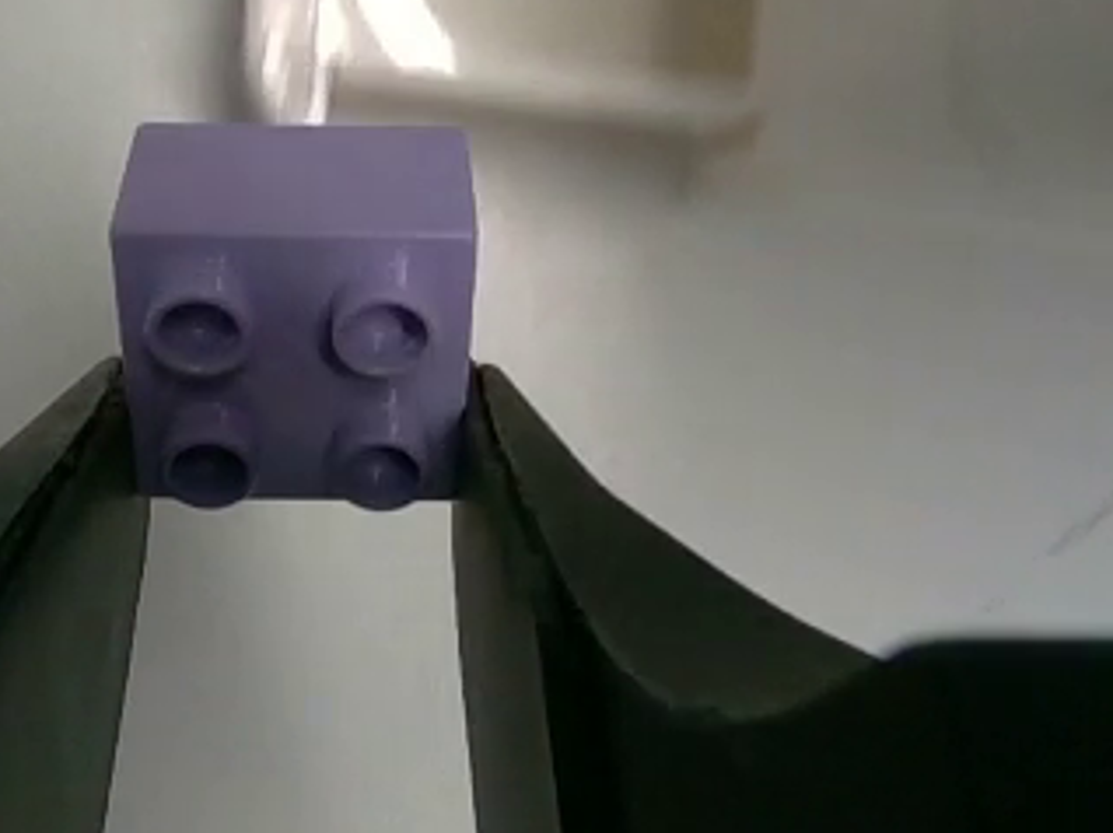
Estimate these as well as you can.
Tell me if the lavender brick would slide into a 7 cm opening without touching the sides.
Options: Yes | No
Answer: Yes
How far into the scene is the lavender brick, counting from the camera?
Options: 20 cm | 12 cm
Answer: 12 cm
